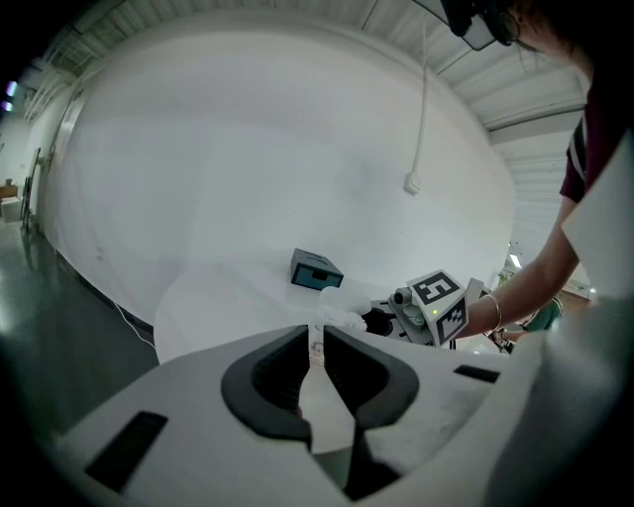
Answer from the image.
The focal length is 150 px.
Along the optical axis, pixel [443, 175] is offset behind pixel [241, 328] by 53.8 cm.
For pixel [391, 312] versus pixel [357, 155], the deeper object is pixel [357, 155].
Pixel [281, 277] appears at a camera distance of 45.6 cm.
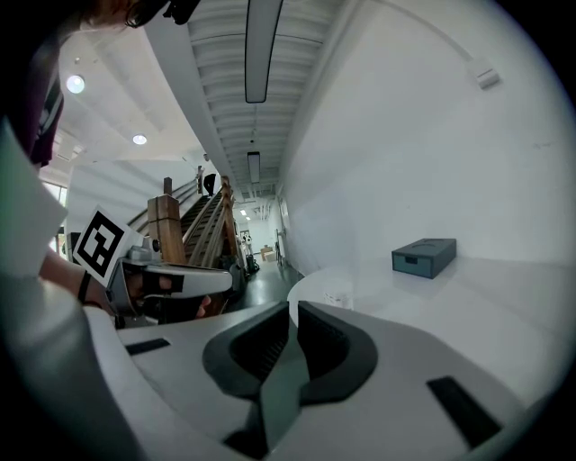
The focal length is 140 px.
Along the optical axis, pixel [299, 106] is offset behind pixel [393, 221] by 81.9 cm.
For pixel [251, 293] versus pixel [297, 271], the deeper object is pixel [297, 271].
Pixel [304, 233] appears at a camera distance of 216.1 cm.
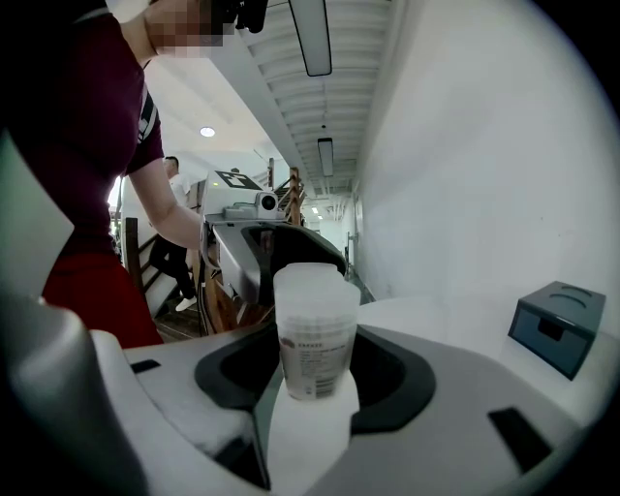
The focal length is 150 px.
Along the optical axis, pixel [398, 198] is offset behind pixel [444, 204] by 55.5 cm.
For pixel [355, 136] versus pixel [301, 380], the deeper object is pixel [355, 136].
Pixel [318, 204] appears at a camera distance of 399.4 cm.
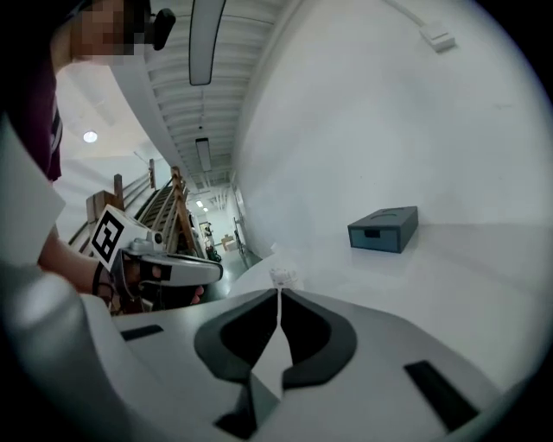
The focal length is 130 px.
Along the optical axis, pixel [270, 244] is offset behind pixel [324, 116] by 134.9 cm.
For pixel [341, 195] versus pixel [362, 185], the deeper object is pixel [341, 195].
Pixel [212, 189] appears at a camera distance of 365.9 cm.
